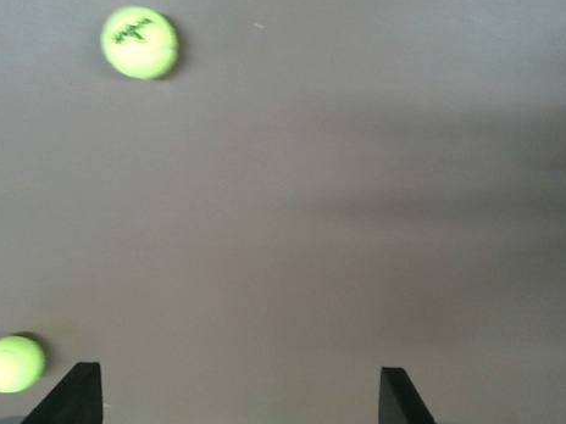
Could a parallel gripper set to 150 mm close around the ball seen at [138, 38]? Answer in JSON. Answer: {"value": true}
Let me know the depth of the ball seen at [138, 38]. Use millimeters. Answer in JSON. Answer: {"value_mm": 448}
